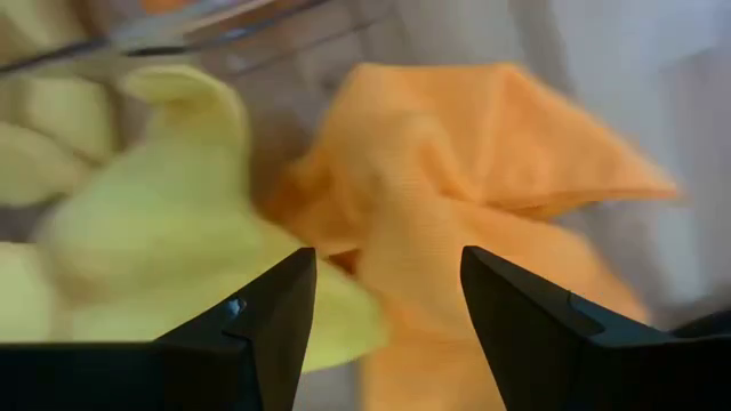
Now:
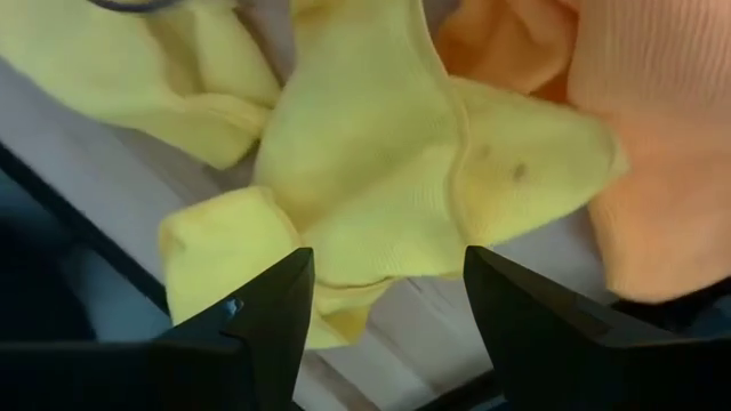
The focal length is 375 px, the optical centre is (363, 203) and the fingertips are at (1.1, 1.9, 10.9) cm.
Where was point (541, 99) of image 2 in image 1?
[337, 263]
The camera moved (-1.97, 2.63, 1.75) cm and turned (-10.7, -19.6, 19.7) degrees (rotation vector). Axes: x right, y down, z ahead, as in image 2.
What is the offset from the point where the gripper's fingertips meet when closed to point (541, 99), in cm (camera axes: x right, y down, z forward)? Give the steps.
In image 1: (337, 263)
Lens distortion: small
Without the rotation = (337, 263) rotated by (10.7, 19.6, -19.7) degrees = (476, 177)
Shift in y = 177 - 99 = 78 px
Pixels from centre = 177 - 203 = -26 px
Depth = (focal length * move down - pixels from centre * move ahead) / shift = (375 * 2.63 - (-26) * 1.75) / 78 = (986.25 - (-45.5)) / 78 = 1031.75 / 78 = 13.2 cm
Right of the camera = (x - centre x) * depth / focal length = (541 - 363) * 13.2 / 375 = 6.3 cm
Down from the camera = (y - centre y) * depth / focal length = (99 - 203) * 13.2 / 375 = -3.7 cm
From the fingertips = (right, down, depth) - fingertips = (6.3, -3.7, 13.2) - (1.1, 1.9, 10.9) = (5.2, -5.6, 2.3) cm
Between the fingers? no
